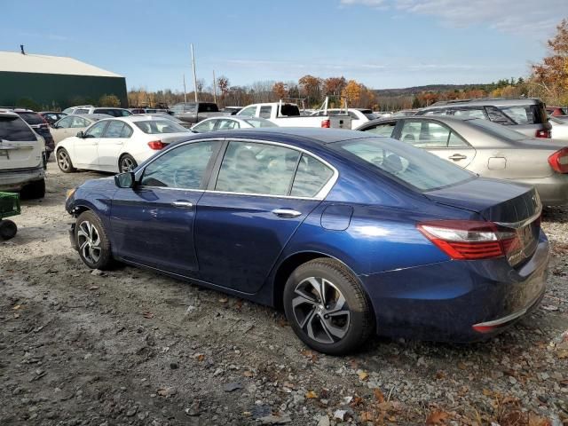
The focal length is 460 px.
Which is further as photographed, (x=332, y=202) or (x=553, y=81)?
(x=553, y=81)

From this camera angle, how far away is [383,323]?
294cm

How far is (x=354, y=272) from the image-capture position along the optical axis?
2.96 metres

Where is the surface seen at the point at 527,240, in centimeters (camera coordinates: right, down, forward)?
(157, 18, 296)

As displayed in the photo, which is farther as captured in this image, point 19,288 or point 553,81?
point 553,81

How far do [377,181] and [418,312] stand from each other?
0.88m

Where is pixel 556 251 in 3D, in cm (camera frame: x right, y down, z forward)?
(311, 44, 527)

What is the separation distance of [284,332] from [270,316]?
321mm

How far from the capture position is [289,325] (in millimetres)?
3688

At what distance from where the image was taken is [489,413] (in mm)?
2631

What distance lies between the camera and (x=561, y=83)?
35.7 m

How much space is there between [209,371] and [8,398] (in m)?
1.22

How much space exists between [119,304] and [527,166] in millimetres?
5272

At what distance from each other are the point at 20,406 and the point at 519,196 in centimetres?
337

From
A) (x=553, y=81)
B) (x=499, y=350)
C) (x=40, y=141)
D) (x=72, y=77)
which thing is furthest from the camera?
(x=72, y=77)

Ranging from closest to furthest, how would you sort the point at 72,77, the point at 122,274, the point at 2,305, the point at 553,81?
the point at 2,305 < the point at 122,274 < the point at 553,81 < the point at 72,77

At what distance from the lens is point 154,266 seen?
14.1ft

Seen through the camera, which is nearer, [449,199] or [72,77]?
[449,199]

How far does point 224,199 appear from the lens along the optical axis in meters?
3.66

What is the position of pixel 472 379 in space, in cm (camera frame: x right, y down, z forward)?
(121, 106, 295)

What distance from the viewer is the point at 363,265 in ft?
9.52

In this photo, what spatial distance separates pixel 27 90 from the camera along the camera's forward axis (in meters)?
56.1

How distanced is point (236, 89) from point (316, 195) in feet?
241
